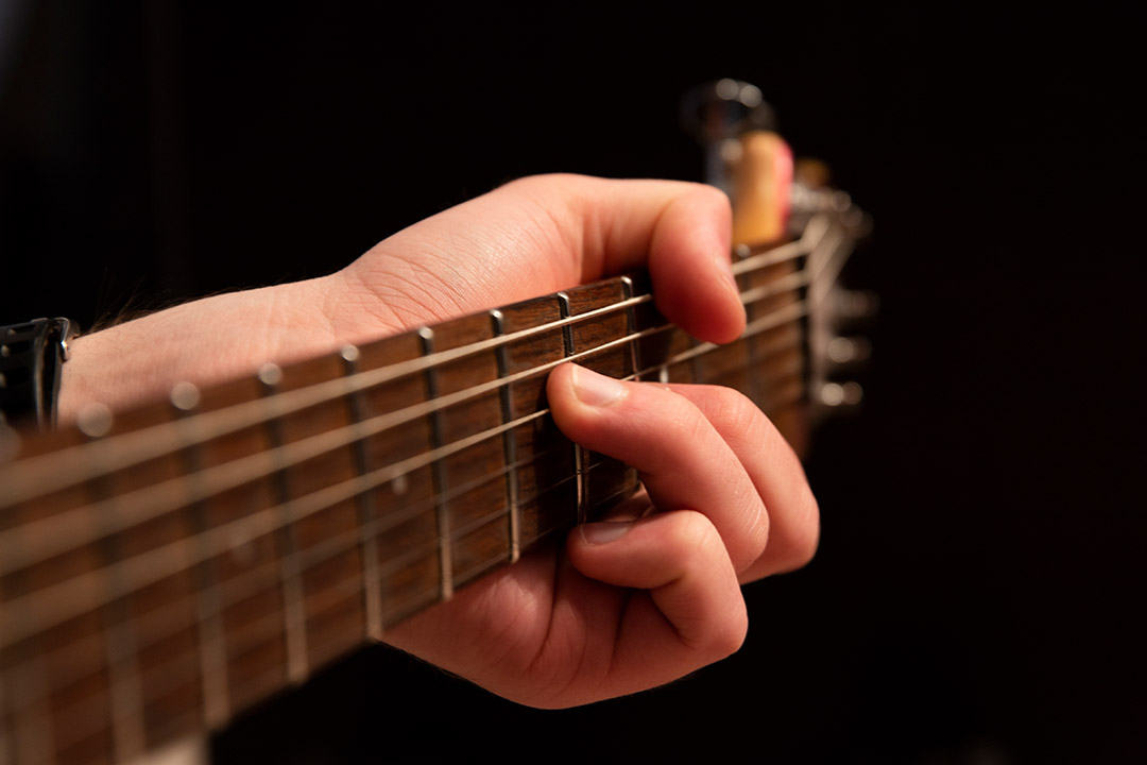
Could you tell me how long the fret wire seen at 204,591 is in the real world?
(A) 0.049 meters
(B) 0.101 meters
(A) 0.049 meters
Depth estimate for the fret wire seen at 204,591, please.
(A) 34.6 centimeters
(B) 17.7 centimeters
(B) 17.7 centimeters
